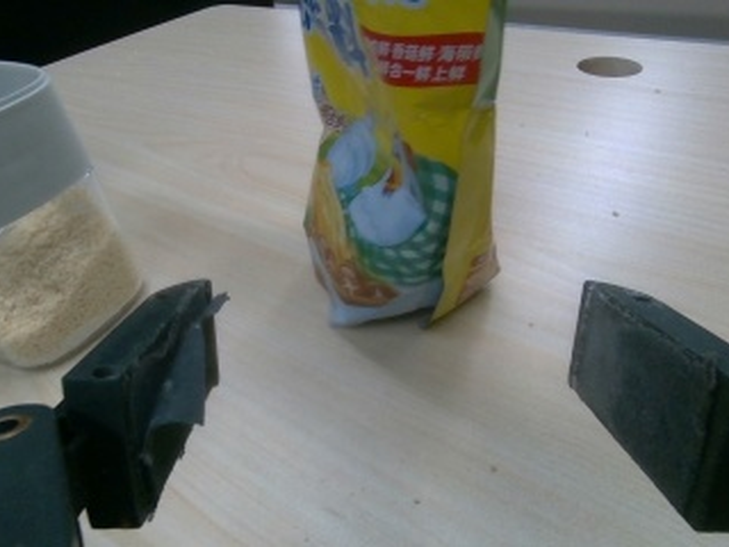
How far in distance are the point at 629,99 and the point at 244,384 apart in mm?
340

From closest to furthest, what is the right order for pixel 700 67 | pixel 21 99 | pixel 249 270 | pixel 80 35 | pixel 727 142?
pixel 21 99 < pixel 249 270 < pixel 727 142 < pixel 700 67 < pixel 80 35

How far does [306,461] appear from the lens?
6.72 inches

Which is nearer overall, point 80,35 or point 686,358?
point 686,358

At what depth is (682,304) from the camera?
213 mm

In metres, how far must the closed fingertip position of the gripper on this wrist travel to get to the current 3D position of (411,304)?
0.080

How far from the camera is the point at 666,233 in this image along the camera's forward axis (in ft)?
0.813

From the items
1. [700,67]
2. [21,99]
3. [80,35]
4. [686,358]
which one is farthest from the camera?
[80,35]

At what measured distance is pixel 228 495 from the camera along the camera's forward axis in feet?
0.535

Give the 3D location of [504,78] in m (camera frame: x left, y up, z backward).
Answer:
(-0.115, 0.161, -0.411)

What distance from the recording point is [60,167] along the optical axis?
179 millimetres

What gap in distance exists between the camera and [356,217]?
0.600 ft

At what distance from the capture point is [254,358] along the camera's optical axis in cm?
20.7

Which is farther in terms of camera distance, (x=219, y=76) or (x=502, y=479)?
(x=219, y=76)

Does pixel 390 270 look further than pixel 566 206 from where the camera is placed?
No

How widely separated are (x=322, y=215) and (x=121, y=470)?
15.0 cm

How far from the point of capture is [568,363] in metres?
0.194

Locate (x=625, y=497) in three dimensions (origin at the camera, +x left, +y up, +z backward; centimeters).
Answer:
(-8.1, -6.9, -15.5)

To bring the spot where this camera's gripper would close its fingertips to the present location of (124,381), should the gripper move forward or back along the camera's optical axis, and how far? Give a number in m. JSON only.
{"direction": "back", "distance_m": 0.051}

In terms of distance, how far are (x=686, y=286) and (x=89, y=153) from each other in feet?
1.288

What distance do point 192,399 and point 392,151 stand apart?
105mm

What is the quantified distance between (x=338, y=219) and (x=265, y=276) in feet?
0.225

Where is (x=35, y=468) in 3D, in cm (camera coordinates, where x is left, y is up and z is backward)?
(3.6, -2.2, -5.3)

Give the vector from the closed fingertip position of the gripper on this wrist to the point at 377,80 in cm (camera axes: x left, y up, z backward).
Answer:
(0.1, 6.0, -2.6)

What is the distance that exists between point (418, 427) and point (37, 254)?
0.524 feet

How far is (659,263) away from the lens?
0.233 meters

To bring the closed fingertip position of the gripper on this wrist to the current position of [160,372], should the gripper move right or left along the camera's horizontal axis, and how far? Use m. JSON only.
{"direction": "left", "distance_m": 0.035}
